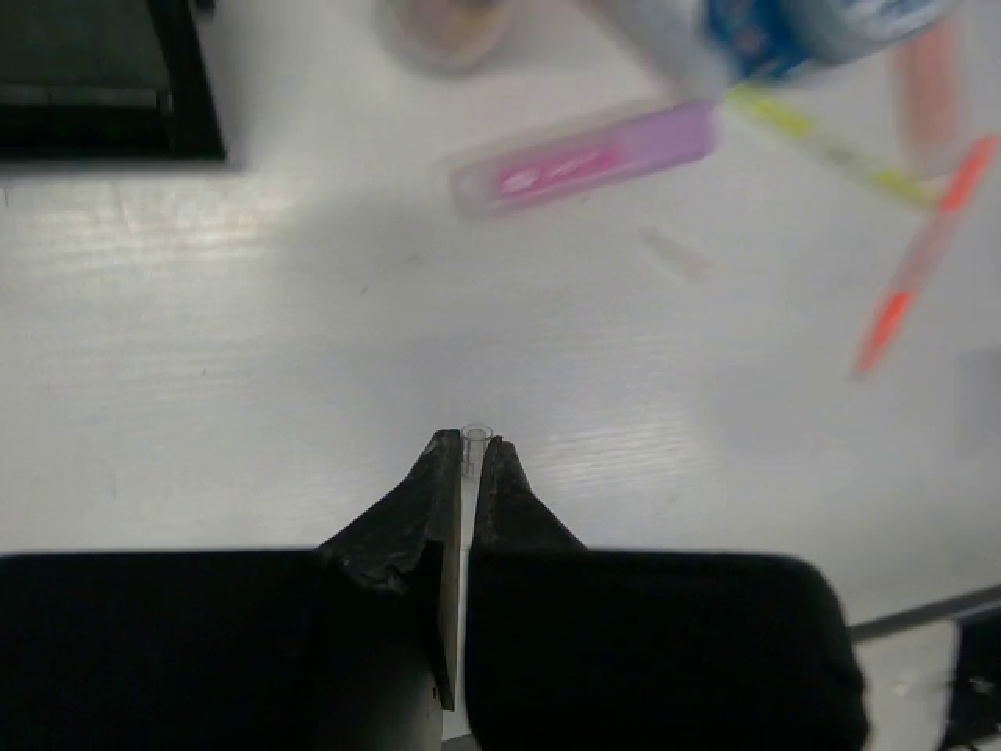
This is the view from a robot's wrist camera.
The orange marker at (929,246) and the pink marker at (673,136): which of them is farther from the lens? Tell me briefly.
The orange marker is deeper.
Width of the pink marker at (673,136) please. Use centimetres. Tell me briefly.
My estimate is 2.1 cm.
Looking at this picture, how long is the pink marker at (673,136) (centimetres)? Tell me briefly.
About 11.2 cm.
